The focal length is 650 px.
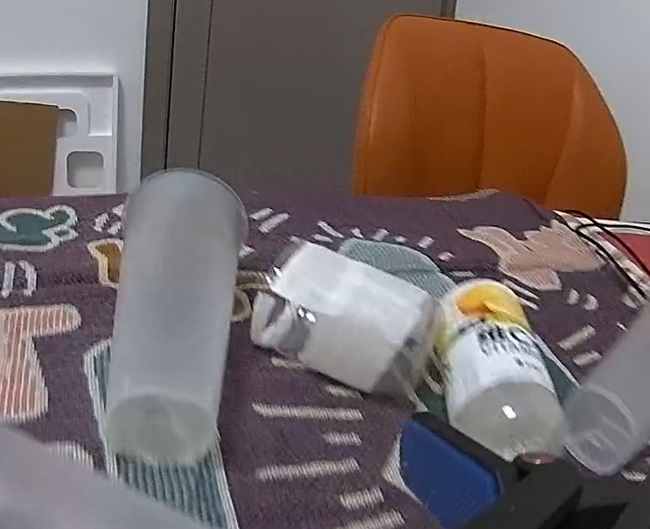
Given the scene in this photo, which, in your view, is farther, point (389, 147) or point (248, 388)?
point (389, 147)

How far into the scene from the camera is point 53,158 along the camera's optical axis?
1596 mm

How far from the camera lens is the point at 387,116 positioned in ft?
2.635

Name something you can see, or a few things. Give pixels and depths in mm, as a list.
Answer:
- orange chair (489, 116): 933 mm

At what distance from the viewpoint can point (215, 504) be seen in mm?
295

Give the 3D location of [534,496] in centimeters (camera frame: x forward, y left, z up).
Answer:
(9.1, -3.3, -3.4)

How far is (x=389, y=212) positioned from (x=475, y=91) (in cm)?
39.5

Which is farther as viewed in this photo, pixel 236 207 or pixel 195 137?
pixel 195 137

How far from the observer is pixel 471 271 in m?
0.537

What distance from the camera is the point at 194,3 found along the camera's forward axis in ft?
5.142

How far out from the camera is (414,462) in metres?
0.141

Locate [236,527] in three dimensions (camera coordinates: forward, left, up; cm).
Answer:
(28.7, 3.8, -12.3)

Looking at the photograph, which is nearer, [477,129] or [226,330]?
[226,330]

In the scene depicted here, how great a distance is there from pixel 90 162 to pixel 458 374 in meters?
1.525

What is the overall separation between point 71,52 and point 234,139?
0.512 m

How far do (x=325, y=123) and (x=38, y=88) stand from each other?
0.807m

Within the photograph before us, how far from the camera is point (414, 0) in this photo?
175.6 centimetres

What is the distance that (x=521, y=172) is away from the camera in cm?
95.6
